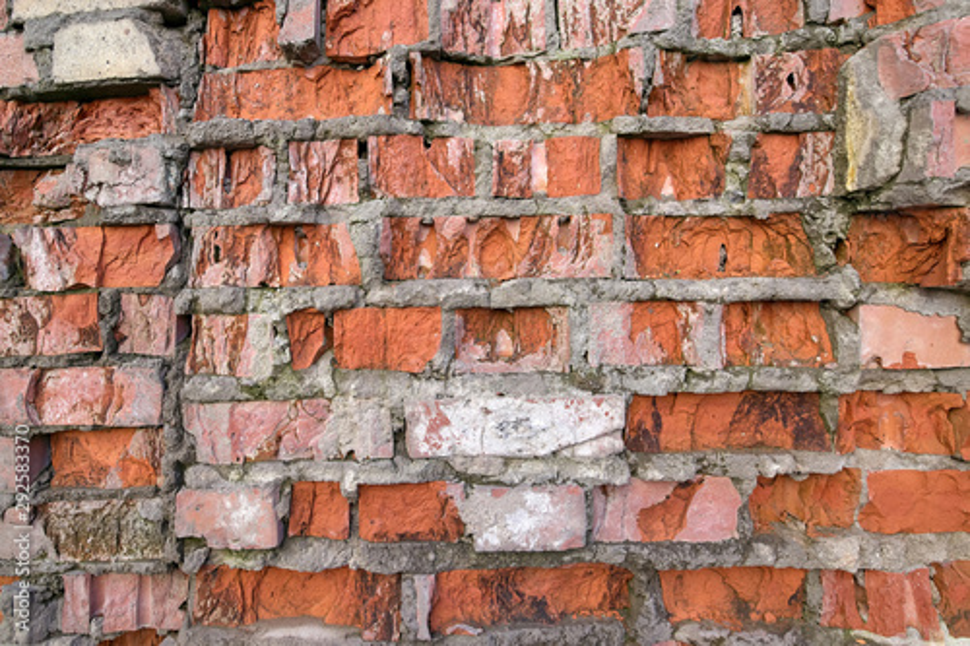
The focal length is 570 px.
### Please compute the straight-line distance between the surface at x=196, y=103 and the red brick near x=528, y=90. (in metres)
Just about 0.37m.

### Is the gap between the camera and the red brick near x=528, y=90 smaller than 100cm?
Yes

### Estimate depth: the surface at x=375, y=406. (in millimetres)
It's about 603mm away.

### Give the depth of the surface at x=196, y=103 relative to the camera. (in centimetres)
63cm from the camera.

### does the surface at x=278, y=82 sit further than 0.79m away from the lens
No

